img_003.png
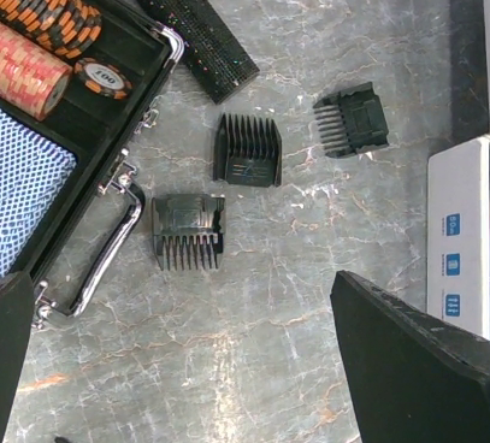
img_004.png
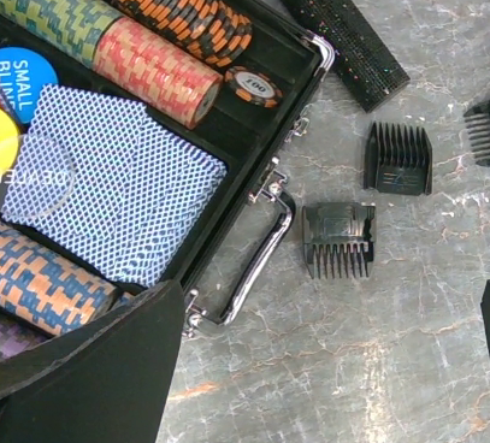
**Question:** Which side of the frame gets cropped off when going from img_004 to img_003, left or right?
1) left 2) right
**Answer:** 1)

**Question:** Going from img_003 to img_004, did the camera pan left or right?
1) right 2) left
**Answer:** 2)

